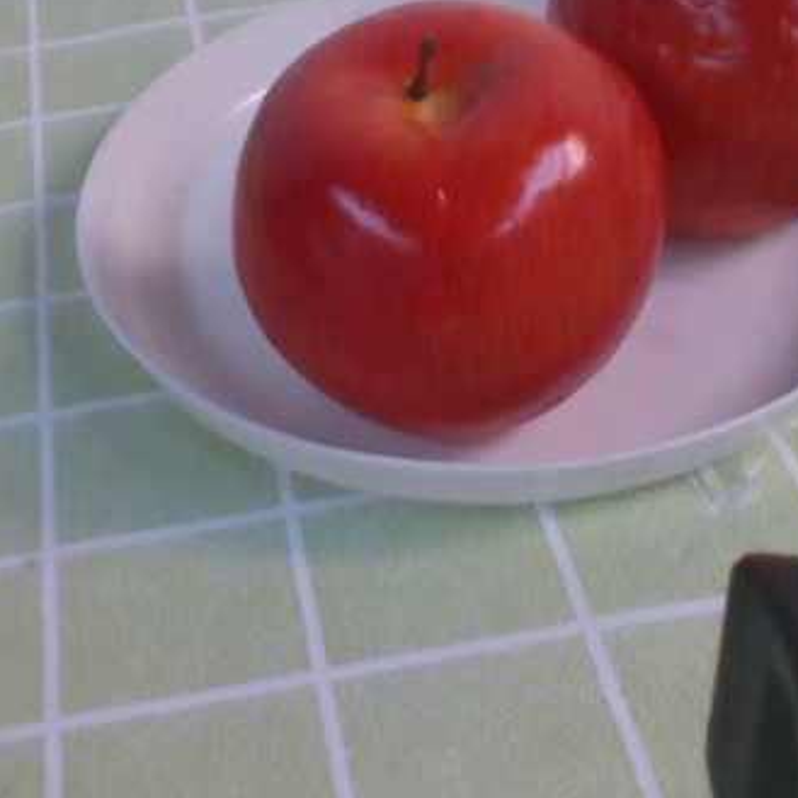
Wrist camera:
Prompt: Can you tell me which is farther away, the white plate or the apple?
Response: The white plate is the farther one.

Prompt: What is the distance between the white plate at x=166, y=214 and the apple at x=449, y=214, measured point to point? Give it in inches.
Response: Straight line: 5.0 in.

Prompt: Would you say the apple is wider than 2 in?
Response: Yes.

